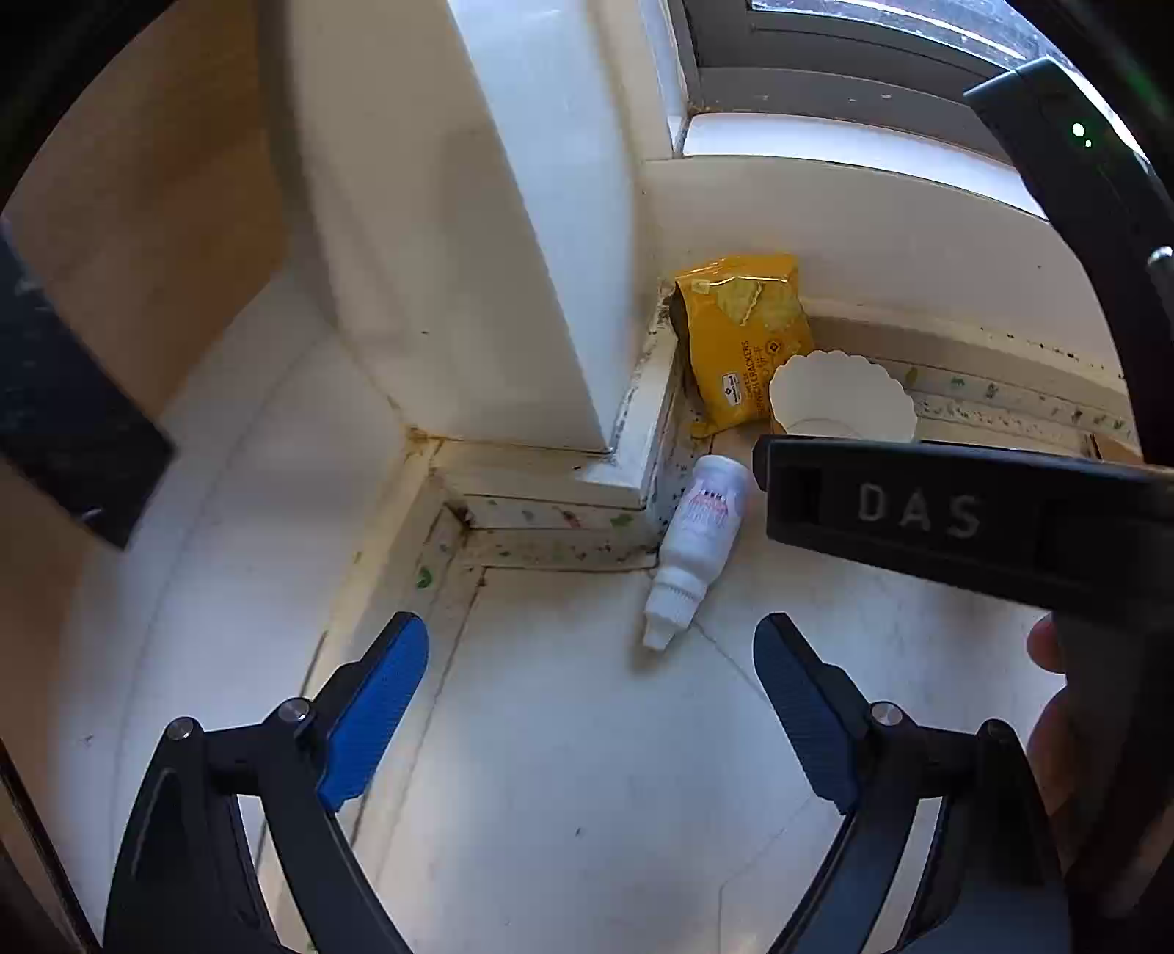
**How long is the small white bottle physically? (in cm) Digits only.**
6.1

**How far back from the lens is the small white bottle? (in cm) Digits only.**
12.5

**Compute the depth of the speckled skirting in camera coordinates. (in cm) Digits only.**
14.1

